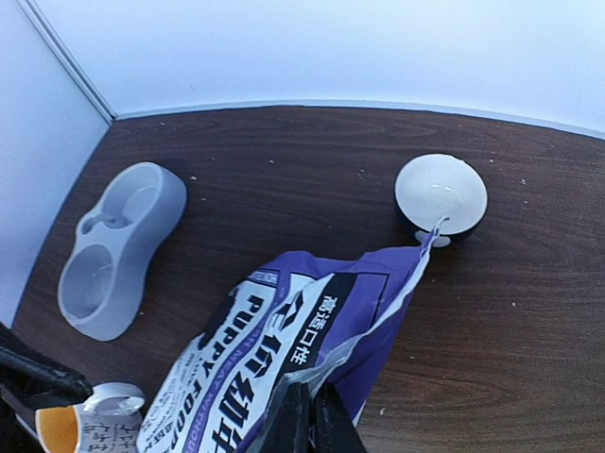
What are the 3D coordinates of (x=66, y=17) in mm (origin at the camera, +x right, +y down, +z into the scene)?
(-520, -448, 453)

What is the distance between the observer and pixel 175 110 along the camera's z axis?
25.27 inches

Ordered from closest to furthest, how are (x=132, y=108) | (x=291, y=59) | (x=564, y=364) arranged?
1. (x=564, y=364)
2. (x=291, y=59)
3. (x=132, y=108)

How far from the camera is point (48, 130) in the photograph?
55.5 cm

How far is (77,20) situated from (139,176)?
0.405 metres

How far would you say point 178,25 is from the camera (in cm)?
47.2

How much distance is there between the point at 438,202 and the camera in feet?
1.254

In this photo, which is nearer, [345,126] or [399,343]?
[399,343]

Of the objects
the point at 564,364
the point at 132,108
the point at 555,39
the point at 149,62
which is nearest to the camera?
the point at 564,364

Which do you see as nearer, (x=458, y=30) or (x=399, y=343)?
(x=399, y=343)

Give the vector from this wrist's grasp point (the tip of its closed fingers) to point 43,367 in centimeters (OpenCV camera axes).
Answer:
(-11.7, 0.8, 0.5)

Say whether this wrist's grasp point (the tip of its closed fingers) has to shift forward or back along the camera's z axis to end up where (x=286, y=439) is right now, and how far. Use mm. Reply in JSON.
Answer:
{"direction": "back", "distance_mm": 31}

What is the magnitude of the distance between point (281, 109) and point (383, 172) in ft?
0.780

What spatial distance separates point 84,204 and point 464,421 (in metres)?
0.741

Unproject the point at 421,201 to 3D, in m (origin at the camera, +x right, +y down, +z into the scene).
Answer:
(0.139, -0.028, 0.376)

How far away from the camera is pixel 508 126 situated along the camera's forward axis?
0.448 meters

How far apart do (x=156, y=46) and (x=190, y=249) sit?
0.415 metres

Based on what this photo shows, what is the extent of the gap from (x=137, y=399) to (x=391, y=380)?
0.968ft

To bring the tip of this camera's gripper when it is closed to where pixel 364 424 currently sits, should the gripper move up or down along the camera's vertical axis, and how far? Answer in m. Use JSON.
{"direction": "down", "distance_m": 0.159}

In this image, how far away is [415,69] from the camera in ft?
1.510

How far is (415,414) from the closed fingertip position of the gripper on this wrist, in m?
0.270

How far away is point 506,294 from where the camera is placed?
327 millimetres

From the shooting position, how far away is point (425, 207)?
37.7cm

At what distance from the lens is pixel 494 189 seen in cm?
39.8

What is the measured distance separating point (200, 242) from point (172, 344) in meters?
0.153

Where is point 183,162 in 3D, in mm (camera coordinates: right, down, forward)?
(-223, -112, 545)

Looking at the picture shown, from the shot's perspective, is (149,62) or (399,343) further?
(149,62)
